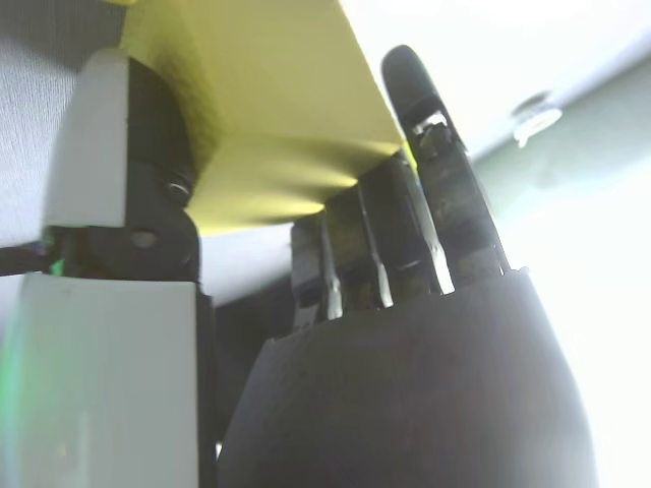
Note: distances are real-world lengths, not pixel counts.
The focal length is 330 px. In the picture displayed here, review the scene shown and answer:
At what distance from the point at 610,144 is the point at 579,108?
0.056 m

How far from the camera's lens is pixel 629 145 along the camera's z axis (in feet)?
1.231

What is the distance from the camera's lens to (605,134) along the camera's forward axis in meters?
0.381

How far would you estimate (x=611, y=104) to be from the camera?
37.0 cm

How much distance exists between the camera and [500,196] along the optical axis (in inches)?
18.82

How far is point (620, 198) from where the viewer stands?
15.77 inches

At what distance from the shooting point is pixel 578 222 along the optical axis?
1.433 ft

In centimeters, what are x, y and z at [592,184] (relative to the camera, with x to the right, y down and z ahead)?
(30.0, -9.2, 40.9)

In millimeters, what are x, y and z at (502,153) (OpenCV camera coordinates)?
(209, -144, 452)

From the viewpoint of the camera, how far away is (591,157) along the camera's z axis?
396mm

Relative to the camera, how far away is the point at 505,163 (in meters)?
0.456

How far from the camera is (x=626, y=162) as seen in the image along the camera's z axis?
383 millimetres

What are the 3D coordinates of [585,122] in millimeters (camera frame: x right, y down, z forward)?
(277, -160, 387)
